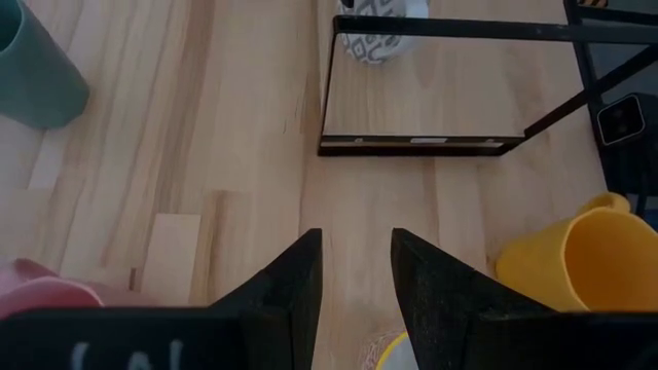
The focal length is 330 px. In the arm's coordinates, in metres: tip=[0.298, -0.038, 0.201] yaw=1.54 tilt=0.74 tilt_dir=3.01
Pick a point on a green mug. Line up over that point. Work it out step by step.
Green mug: at (44, 88)
Where the gripper would land: (323, 296)
Error right in the picture ≈ -0.245 m
Error up in the picture ≈ 0.165 m
Picture right, in the arm's axes = (cos(yaw), sin(yaw)) = (cos(1.54), sin(1.54)) = (0.031, 1.000)
Picture up, in the arm's axes = (-sin(yaw), cos(yaw)) = (-1.000, 0.031)
Move = error right × picture right + error up × picture up = -0.245 × (0.031, 1.000) + 0.165 × (-1.000, 0.031) = (-0.173, -0.240) m
Target = tip + move = (0.298, -0.038) + (-0.173, -0.240) = (0.125, -0.278) m
Length of the move = √((-0.173)² + (-0.240)²) = 0.296 m
Lined up already (within 0.02 m)? 0.296 ≥ 0.02, so no
